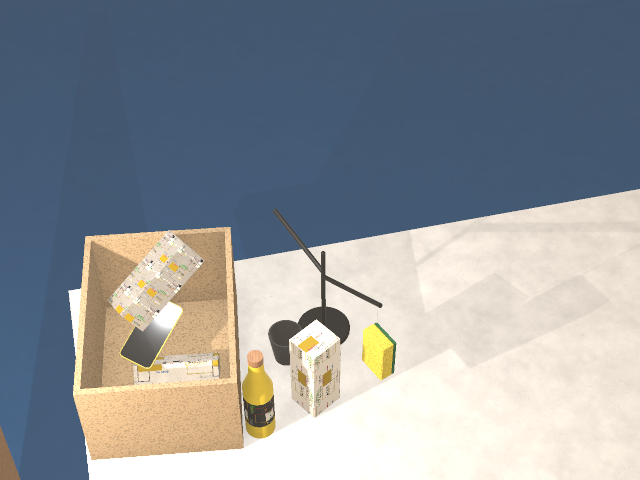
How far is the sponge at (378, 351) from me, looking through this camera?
Looks like 2.18 m.
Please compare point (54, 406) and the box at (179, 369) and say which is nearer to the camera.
Closer: the box at (179, 369)
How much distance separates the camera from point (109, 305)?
The camera is 2.49 m from point (109, 305).
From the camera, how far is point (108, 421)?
The depth is 2.14 m.
